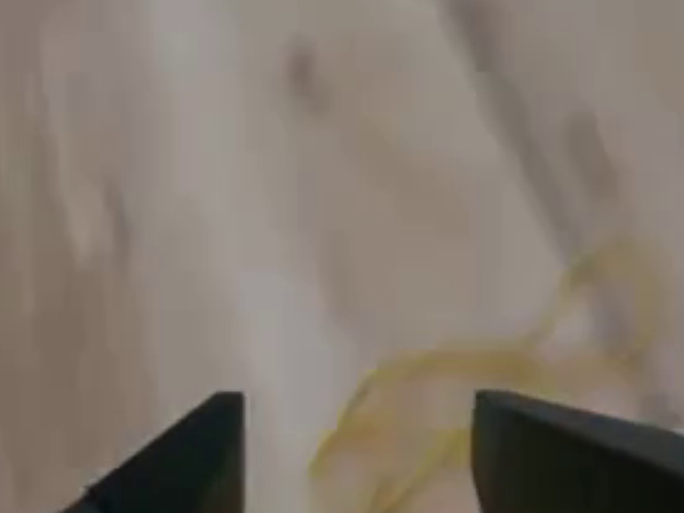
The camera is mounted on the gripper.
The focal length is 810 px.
Query: What's nearer the camera in this picture, point (271, 452) or point (249, 169)?
Result: Point (271, 452).
Query: How far do you reckon point (600, 308) is from point (249, 169)? Measure in centimetres.
Result: 11.1 centimeters.
Query: Is the separation between point (355, 358) and the camera under 10 centimeters?
Result: No.
Query: What distance separates point (437, 179) from the camera? Measure in centimetres.
Result: 24.5 centimeters.
Query: Give me the range from the camera to point (600, 308). Measure in centimetres.
Result: 22.4 centimeters.
Query: Calculate the distance from point (355, 358) to point (40, 328). Measure in centimetres.
Result: 9.4 centimeters.
Query: Estimate the camera's range to point (100, 177). Measure in centimetres.
Result: 25.4 centimeters.
Query: how far away is point (271, 452) from point (100, 177)
Measure in centimetres.
Result: 10.7 centimeters.
